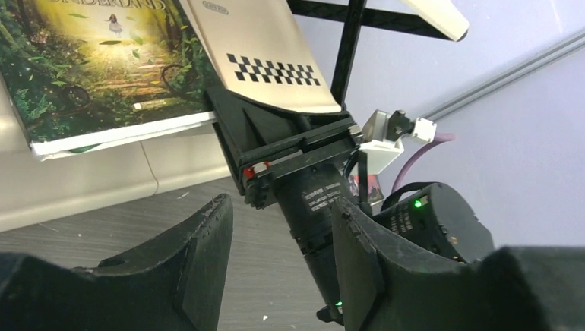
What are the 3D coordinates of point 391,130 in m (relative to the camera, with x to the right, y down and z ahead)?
(0.084, -0.029, 0.279)

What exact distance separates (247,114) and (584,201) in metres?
0.81

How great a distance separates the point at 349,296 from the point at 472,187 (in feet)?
2.96

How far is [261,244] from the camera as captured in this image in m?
0.60

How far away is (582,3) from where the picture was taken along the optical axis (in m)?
0.70

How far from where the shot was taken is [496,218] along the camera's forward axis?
0.82 meters

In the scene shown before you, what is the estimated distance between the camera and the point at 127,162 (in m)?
0.45

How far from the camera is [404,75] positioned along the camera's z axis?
85.5 cm

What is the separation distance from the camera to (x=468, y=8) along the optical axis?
2.277ft

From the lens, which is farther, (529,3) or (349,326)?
(529,3)

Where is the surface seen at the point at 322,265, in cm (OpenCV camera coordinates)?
(2.1, 7.0, 23.2)

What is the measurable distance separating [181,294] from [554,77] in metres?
1.02

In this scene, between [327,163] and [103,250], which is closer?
[327,163]

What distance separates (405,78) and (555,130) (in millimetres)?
366

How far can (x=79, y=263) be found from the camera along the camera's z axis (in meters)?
0.38

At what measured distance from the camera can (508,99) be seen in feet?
2.85

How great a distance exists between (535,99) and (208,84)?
34.47 inches

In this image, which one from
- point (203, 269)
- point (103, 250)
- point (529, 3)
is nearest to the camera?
point (203, 269)

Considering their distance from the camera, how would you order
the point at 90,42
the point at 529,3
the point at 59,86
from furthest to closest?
the point at 529,3, the point at 90,42, the point at 59,86

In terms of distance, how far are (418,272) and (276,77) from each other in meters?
0.41

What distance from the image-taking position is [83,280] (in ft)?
0.14

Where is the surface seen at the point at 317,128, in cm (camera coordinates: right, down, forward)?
(1.9, -2.8, 25.2)

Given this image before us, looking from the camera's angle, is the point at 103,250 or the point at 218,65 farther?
the point at 103,250
